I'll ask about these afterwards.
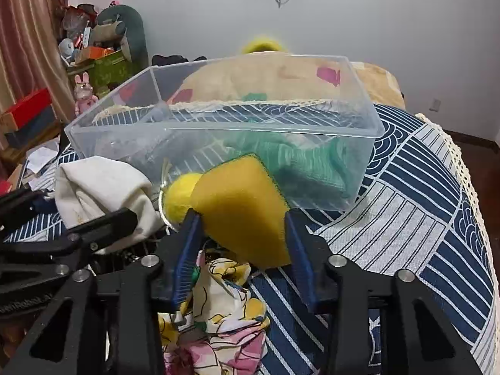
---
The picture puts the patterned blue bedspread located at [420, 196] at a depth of 140 millimeters.
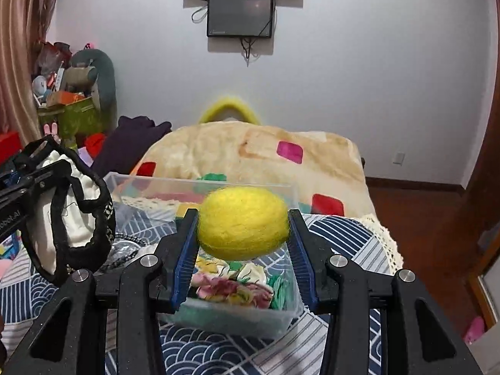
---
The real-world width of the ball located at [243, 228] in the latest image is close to 40 millimeters.
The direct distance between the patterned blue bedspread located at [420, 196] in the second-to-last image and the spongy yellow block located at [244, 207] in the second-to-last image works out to 140 millimeters.
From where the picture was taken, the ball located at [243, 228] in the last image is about 94 millimeters away.
